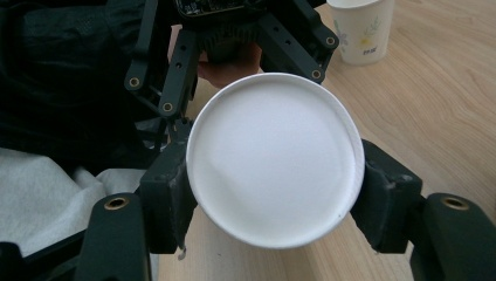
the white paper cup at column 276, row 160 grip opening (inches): 2.0
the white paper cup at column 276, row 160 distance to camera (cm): 7.4
